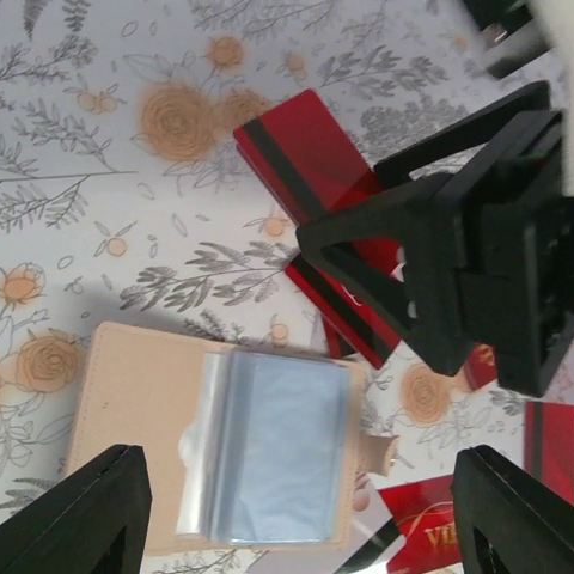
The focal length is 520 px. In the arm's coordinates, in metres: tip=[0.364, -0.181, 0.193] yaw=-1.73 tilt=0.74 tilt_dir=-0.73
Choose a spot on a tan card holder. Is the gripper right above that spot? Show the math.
Tan card holder: at (145, 364)
Going straight down, the gripper lands at: (148, 414)
Error right in the picture ~ -0.003 m
Error up in the picture ~ 0.024 m
Picture right, in the arm's axes = (cos(yaw), sin(yaw)) = (cos(-1.73), sin(-1.73)) = (-0.159, -0.987)
Picture up, in the arm's axes = (-sin(yaw), cos(yaw)) = (0.987, -0.159)
Move = error right * picture right + error up * picture up = -0.003 * (-0.159, -0.987) + 0.024 * (0.987, -0.159) = (0.024, -0.001) m
New position = tip + move = (0.364, -0.181) + (0.024, -0.001) = (0.388, -0.182) m
Distance to move = sqrt(0.024**2 + (-0.001)**2) = 0.024 m
Lined up (within 0.02 m)? 0.024 >= 0.02, so no
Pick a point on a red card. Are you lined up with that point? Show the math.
Red card: at (420, 501)
Going straight down, the gripper lands at: (148, 414)
Error right in the picture ~ 0.168 m
Error up in the picture ~ -0.060 m
Picture right, in the arm's axes = (cos(yaw), sin(yaw)) = (cos(-1.73), sin(-1.73)) = (-0.159, -0.987)
Picture up, in the arm's axes = (-sin(yaw), cos(yaw)) = (0.987, -0.159)
Move = error right * picture right + error up * picture up = 0.168 * (-0.159, -0.987) + (-0.060) * (0.987, -0.159) = (-0.086, -0.156) m
New position = tip + move = (0.364, -0.181) + (-0.086, -0.156) = (0.278, -0.337) m
Distance to move = sqrt((-0.086)**2 + (-0.156)**2) = 0.178 m
Lined up (within 0.02 m)? 0.178 >= 0.02, so no
